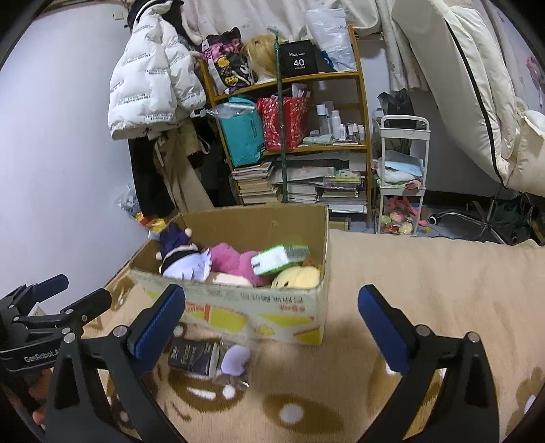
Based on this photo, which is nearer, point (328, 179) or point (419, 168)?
point (419, 168)

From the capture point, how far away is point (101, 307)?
0.118m

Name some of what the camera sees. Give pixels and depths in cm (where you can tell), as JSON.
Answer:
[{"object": "cardboard box", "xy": [238, 307], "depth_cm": 19.4}, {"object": "black-and-white doll", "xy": [186, 262], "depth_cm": 24.8}, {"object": "small white cart", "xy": [402, 177], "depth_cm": 67.3}, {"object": "folded mattress", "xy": [470, 85]}, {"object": "wooden shelf", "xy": [332, 75], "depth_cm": 64.9}, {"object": "green-white pack", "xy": [278, 259], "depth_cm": 25.1}]

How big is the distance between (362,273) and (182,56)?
1044mm

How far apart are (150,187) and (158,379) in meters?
0.940

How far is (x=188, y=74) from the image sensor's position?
26.80 inches

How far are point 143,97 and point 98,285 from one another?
1.033 metres

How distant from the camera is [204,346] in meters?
0.223

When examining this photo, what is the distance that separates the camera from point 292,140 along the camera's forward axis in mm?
871

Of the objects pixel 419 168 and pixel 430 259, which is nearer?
pixel 430 259

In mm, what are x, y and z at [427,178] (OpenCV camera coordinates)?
(930, -284, 980)

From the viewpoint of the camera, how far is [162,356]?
230mm

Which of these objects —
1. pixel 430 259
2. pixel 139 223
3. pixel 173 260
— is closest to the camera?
pixel 173 260

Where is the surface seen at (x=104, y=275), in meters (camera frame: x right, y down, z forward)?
(-0.983, 0.288, 0.927)

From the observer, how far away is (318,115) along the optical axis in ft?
2.747

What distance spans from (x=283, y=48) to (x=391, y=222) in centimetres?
90.1

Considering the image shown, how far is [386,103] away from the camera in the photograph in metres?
0.596

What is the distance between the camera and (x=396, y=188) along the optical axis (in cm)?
69.3
